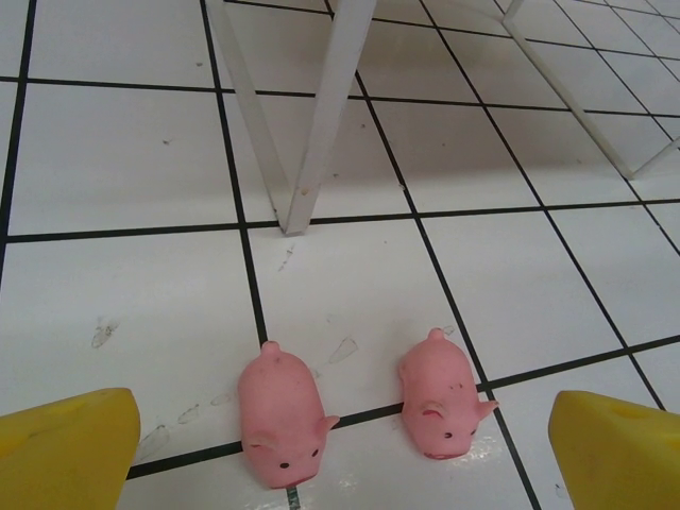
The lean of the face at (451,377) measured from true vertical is 88 degrees.
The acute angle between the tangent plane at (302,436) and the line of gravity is 80 degrees.
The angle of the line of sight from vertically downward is 36 degrees.
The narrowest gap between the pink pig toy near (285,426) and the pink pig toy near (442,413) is 3.4 centimetres.
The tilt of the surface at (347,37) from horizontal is 88 degrees.
